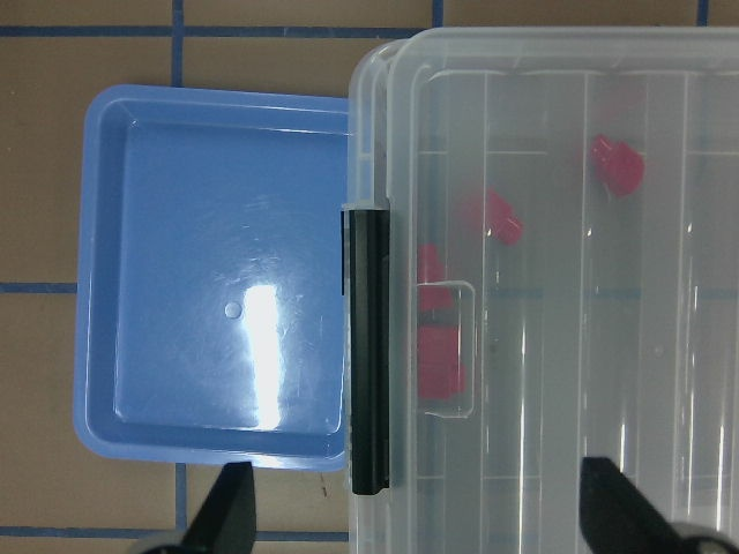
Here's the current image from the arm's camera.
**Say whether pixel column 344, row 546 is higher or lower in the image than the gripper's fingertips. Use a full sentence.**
Pixel column 344, row 546 is lower in the image.

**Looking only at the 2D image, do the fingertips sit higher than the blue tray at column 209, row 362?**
No.

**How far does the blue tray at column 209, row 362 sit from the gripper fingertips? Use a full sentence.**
The blue tray at column 209, row 362 is located 38.3 centimeters from the end effector's fingertips.

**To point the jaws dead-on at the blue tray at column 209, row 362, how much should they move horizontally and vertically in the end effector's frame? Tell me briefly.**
Move the gripper 16.9 centimeters left and 6.0 centimeters down.

